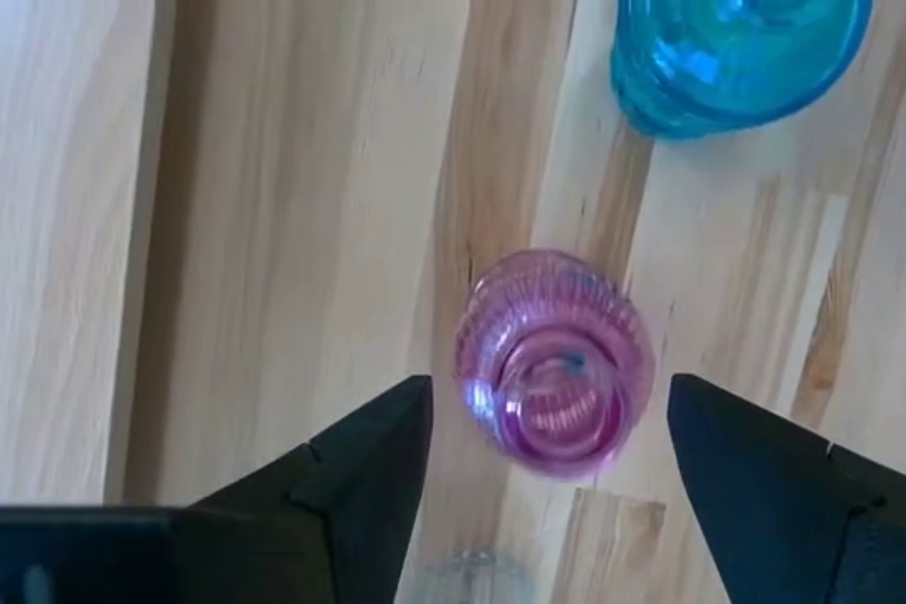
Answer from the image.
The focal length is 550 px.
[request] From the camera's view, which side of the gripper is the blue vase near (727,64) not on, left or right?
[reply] left
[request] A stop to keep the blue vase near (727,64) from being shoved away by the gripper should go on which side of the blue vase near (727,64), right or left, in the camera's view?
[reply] right
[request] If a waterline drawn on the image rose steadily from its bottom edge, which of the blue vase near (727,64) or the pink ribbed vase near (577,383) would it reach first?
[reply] the pink ribbed vase
